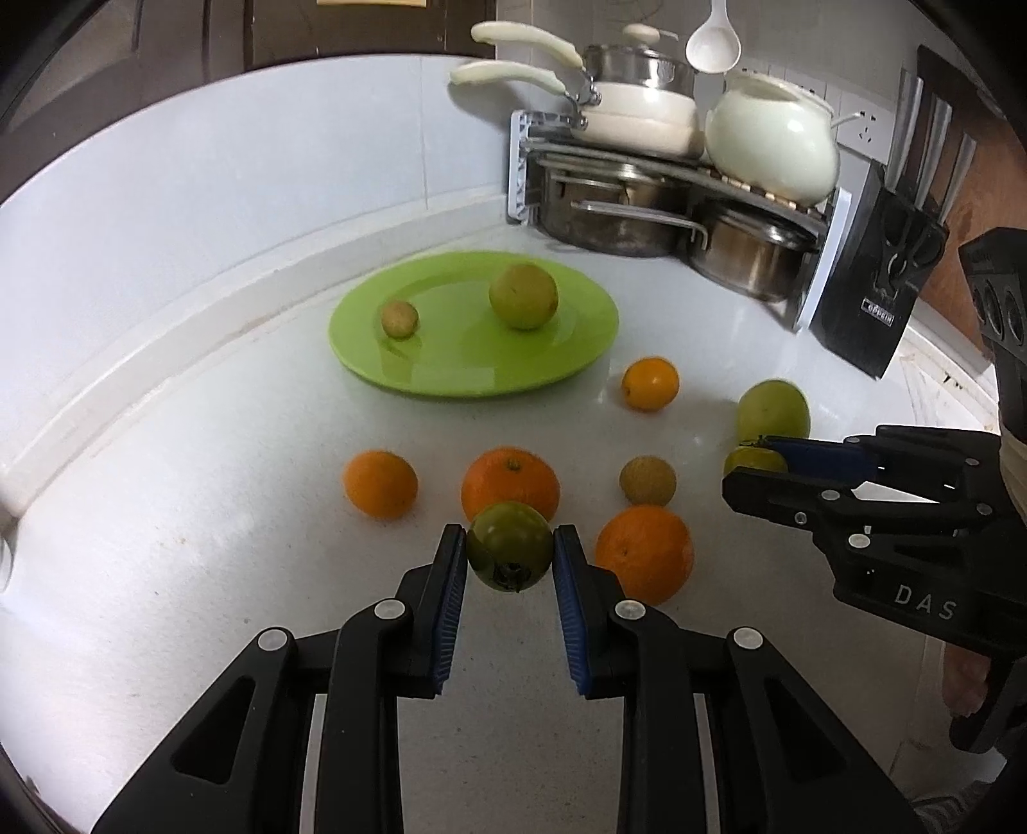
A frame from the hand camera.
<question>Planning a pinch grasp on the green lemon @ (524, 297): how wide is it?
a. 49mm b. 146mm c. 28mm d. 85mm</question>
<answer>a</answer>
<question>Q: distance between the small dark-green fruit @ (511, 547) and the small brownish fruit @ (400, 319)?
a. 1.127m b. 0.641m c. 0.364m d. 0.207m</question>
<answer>d</answer>
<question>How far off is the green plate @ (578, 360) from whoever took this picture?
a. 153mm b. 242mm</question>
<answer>b</answer>
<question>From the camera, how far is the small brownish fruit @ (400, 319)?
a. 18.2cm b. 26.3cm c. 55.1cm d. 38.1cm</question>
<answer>b</answer>
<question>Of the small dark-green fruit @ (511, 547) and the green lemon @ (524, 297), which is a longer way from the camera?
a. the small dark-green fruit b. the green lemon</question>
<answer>b</answer>
